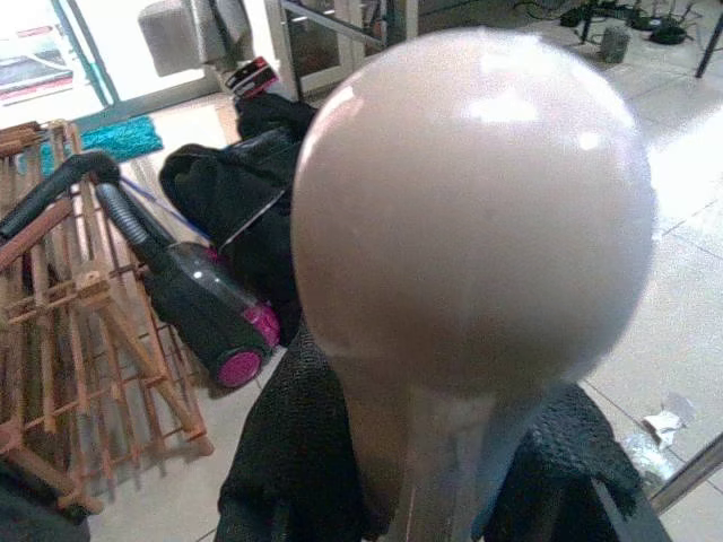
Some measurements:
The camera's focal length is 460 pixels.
Question: What distance is the rounded end knob at pixel x=475, y=202 from the camera at?
Answer: Roughly 4.3 cm

Question: Estimate the distance from the camera to point x=162, y=457.
Answer: Roughly 86.9 cm

Question: How far is point x=269, y=318 from me, looking through this camera?
Answer: Roughly 94.9 cm

Question: Work out how far point x=128, y=447 is from the camera's viewpoint.
Answer: Roughly 88.0 cm

Question: how far away is point x=380, y=515 from the camera in this shot
Answer: Roughly 6.2 cm

